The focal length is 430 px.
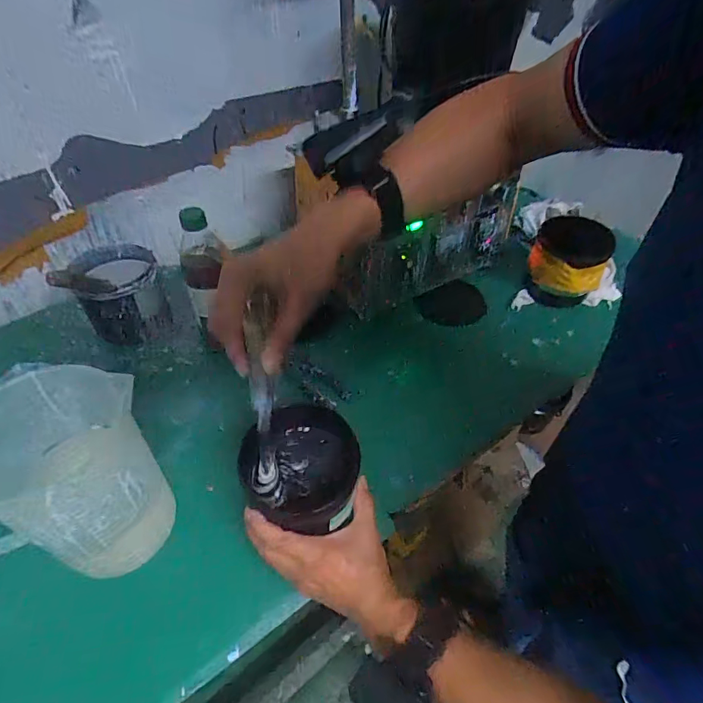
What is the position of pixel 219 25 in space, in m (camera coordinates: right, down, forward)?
(-0.267, -0.658, 0.866)

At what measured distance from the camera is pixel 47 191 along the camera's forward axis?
684mm

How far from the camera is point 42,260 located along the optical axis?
73.3 centimetres

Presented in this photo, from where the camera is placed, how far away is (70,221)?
0.725 meters

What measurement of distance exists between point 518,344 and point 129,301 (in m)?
0.643

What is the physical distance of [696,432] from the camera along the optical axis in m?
0.539

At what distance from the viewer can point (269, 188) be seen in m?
0.903

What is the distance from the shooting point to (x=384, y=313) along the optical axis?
0.756m

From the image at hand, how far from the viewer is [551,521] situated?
1.916 ft

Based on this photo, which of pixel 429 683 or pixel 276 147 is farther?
pixel 276 147

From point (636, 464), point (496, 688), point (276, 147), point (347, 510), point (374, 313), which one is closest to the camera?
point (496, 688)

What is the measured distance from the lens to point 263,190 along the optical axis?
904 millimetres

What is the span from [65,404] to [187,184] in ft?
1.754

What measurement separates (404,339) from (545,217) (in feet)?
1.439

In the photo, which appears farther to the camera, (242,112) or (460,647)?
(242,112)

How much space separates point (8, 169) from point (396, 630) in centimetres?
79.6

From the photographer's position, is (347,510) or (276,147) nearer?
(347,510)

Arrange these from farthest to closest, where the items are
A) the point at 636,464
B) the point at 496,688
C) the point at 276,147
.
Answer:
the point at 276,147 > the point at 636,464 > the point at 496,688

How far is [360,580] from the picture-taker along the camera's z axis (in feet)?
1.320

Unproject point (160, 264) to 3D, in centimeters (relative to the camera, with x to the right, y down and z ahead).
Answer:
(-37.7, -17.2, 84.8)

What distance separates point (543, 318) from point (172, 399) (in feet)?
2.101

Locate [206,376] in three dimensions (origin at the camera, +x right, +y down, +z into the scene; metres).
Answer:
(-0.235, 0.041, 0.692)

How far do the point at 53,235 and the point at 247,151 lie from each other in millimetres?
370
